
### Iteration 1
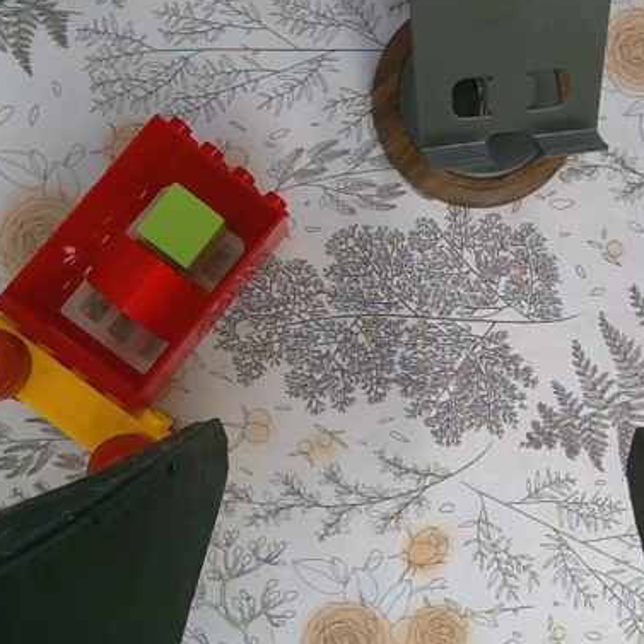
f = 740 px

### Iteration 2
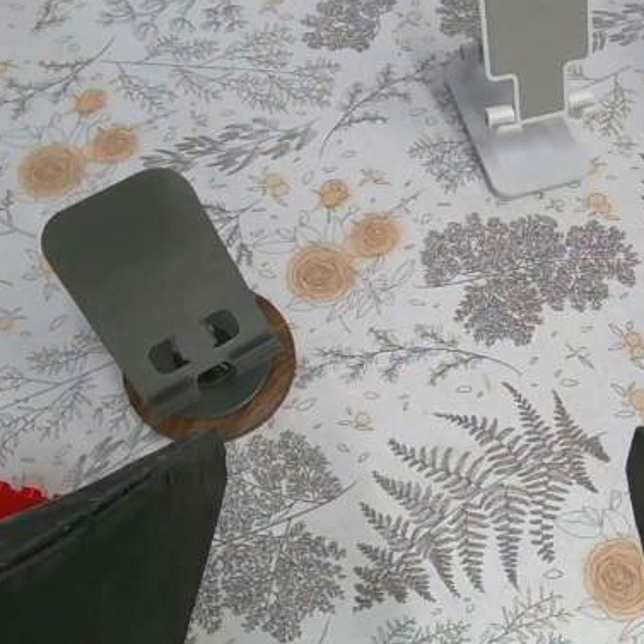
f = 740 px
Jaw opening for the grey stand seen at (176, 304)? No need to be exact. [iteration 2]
3 inches.
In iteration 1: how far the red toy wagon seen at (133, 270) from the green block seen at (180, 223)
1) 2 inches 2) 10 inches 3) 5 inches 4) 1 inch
4) 1 inch
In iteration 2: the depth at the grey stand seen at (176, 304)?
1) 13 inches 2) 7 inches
1) 13 inches
